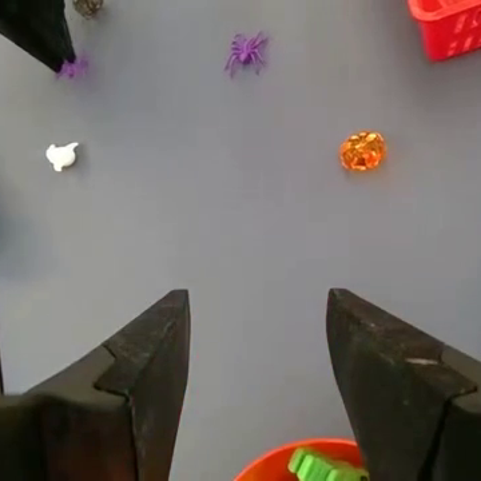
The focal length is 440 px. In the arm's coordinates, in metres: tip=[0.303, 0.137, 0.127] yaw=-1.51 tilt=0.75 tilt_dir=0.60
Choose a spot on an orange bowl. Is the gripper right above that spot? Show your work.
Orange bowl: pixel (269, 461)
Where the gripper would land: (346, 336)
Error right in the image ≈ -0.032 m
Error up in the image ≈ -0.055 m
Image right, in the arm's axes = (cos(yaw), sin(yaw)) = (cos(-1.51), sin(-1.51)) = (0.061, -0.998)
Image up, in the arm's axes = (-sin(yaw), cos(yaw)) = (0.998, 0.061)
Move = error right × image right + error up × image up = -0.032 × (0.061, -0.998) + (-0.055) × (0.998, 0.061) = (-0.057, 0.029) m
Target = tip + move = (0.303, 0.137) + (-0.057, 0.029) = (0.246, 0.166) m
Distance to move = √((-0.057)² + 0.029²) = 0.064 m
Lined up (within 0.02 m)? 0.064 ≥ 0.02, so no
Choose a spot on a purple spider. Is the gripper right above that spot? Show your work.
Purple spider: pixel (245, 47)
Where the gripper would land: (346, 336)
Error right in the image ≈ -0.050 m
Error up in the image ≈ 0.186 m
Image right, in the arm's axes = (cos(yaw), sin(yaw)) = (cos(-1.51), sin(-1.51)) = (0.061, -0.998)
Image up, in the arm's axes = (-sin(yaw), cos(yaw)) = (0.998, 0.061)
Move = error right × image right + error up × image up = -0.050 × (0.061, -0.998) + 0.186 × (0.998, 0.061) = (0.183, 0.061) m
Target = tip + move = (0.303, 0.137) + (0.183, 0.061) = (0.486, 0.198) m
Distance to move = √(0.183² + 0.061²) = 0.193 m
Lined up (within 0.02 m)? 0.193 ≥ 0.02, so no
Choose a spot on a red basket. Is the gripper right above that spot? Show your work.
Red basket: pixel (465, 26)
Where the gripper would land: (346, 336)
Error right in the image ≈ 0.071 m
Error up in the image ≈ 0.138 m
Image right, in the arm's axes = (cos(yaw), sin(yaw)) = (cos(-1.51), sin(-1.51)) = (0.061, -0.998)
Image up, in the arm's axes = (-sin(yaw), cos(yaw)) = (0.998, 0.061)
Move = error right × image right + error up × image up = 0.071 × (0.061, -0.998) + 0.138 × (0.998, 0.061) = (0.142, -0.062) m
Target = tip + move = (0.303, 0.137) + (0.142, -0.062) = (0.445, 0.075) m
Distance to move = √(0.142² + (-0.062)²) = 0.155 m
Lined up (within 0.02 m)? 0.155 ≥ 0.02, so no
